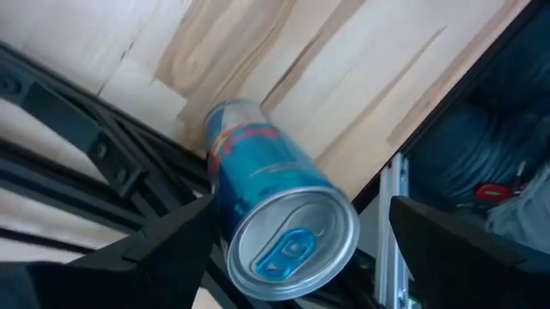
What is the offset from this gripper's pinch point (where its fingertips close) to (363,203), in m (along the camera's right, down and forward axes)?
(0.077, 0.029, 0.174)

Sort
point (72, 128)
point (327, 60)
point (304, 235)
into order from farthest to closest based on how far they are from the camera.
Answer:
point (327, 60)
point (72, 128)
point (304, 235)

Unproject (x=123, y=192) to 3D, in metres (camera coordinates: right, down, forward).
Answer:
(-0.077, 0.018, 0.138)

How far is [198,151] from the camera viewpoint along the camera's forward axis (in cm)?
21.3

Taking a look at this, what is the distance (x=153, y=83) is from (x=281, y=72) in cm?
8.9

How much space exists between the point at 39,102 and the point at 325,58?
0.18 meters

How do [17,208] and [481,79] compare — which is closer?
[17,208]

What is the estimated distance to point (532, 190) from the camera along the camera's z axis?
23.17 inches

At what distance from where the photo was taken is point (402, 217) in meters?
0.09

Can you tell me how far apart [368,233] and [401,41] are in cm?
17.2

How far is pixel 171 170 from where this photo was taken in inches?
6.16

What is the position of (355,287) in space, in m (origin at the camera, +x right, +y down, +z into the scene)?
(0.063, 0.105, 0.224)

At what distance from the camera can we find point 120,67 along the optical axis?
0.17 meters

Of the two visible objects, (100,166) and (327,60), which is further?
(327,60)

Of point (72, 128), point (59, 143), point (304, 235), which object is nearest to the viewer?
point (304, 235)

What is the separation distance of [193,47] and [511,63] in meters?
0.64

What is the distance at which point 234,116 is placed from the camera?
0.544 ft

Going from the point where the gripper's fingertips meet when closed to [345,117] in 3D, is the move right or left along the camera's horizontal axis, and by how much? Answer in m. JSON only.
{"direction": "right", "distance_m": 0.048}

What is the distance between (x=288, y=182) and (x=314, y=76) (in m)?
0.14

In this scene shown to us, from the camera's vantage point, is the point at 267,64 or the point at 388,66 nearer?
the point at 267,64

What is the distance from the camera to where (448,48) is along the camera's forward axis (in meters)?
0.24

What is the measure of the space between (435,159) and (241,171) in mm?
591

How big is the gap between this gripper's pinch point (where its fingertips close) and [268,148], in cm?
2.9

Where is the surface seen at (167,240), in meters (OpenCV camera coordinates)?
(-0.027, 0.020, 0.067)

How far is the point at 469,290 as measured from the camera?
66 millimetres

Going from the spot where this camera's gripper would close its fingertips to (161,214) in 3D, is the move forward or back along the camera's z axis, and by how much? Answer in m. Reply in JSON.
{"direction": "forward", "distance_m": 0.029}

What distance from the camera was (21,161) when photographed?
0.502 ft
